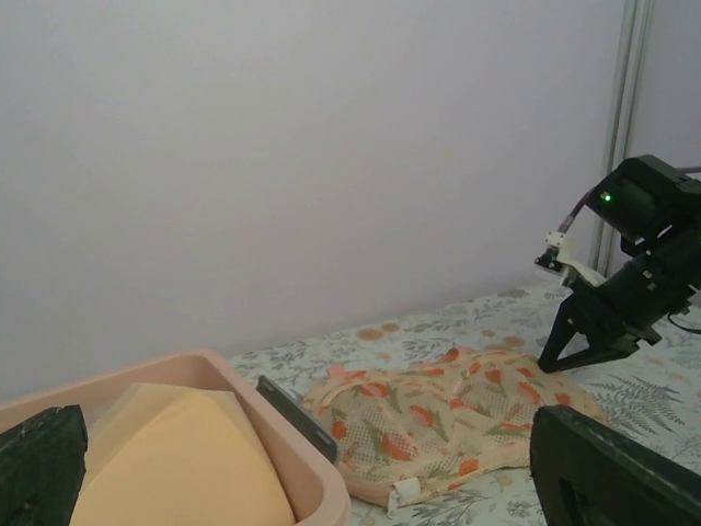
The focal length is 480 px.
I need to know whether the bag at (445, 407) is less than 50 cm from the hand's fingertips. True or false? True
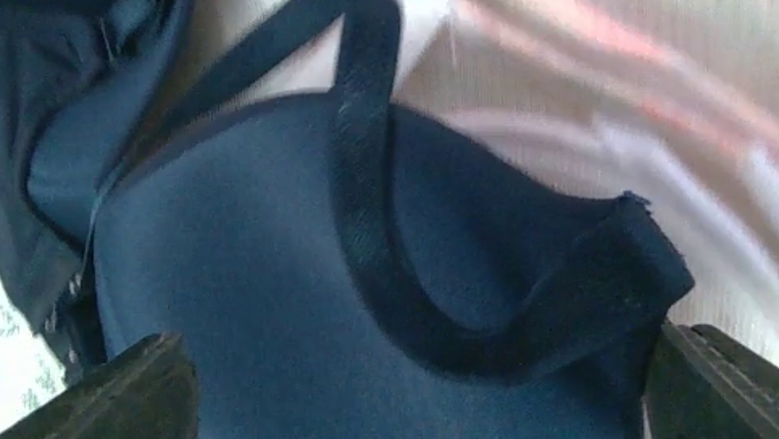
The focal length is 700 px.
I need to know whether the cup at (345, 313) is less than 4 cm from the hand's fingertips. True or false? False
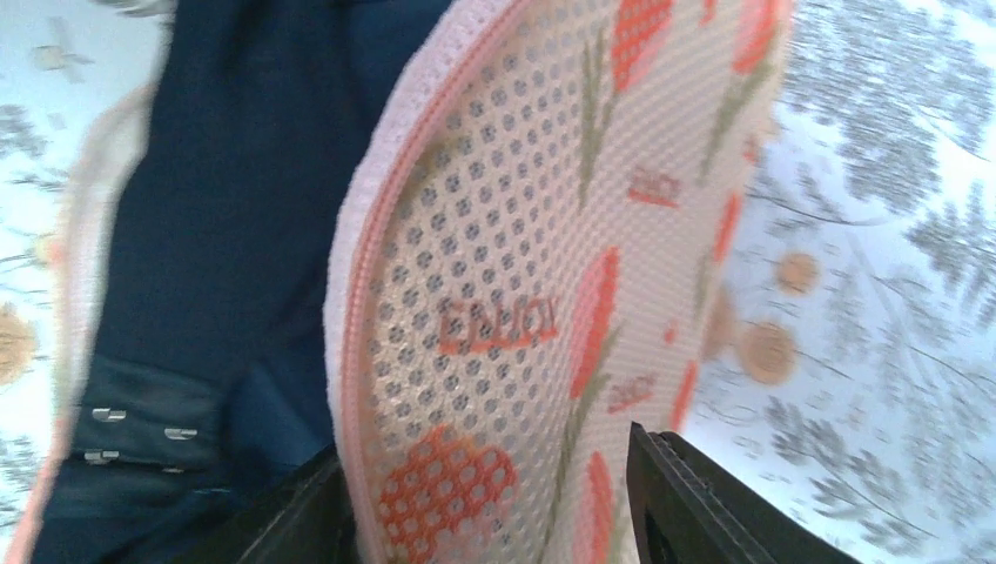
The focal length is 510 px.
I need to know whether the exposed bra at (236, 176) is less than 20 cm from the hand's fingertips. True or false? True
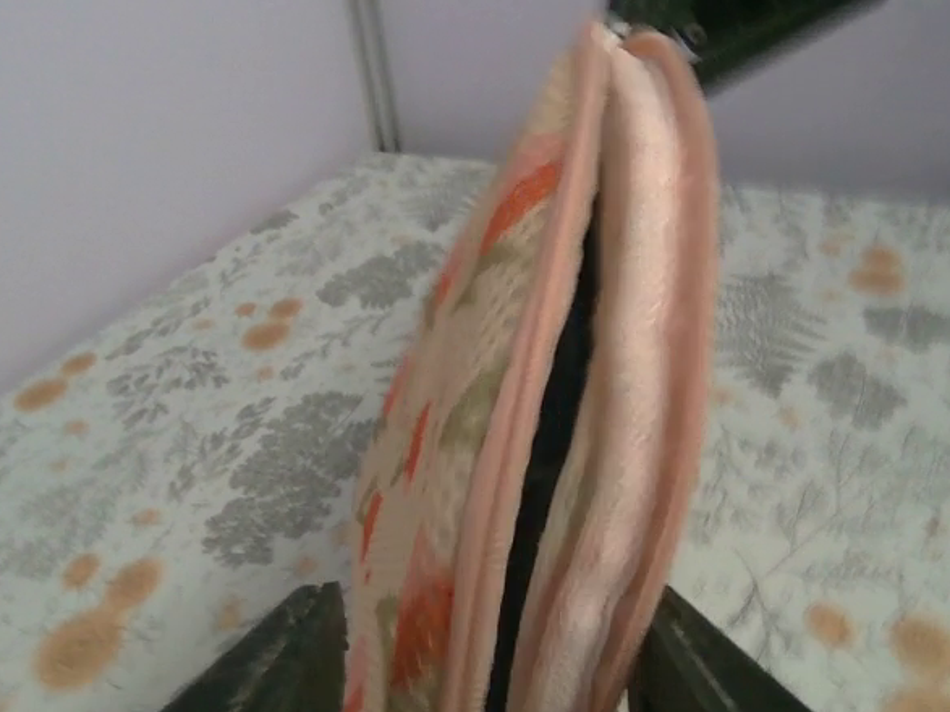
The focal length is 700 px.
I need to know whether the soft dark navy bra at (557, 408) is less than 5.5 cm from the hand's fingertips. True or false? True
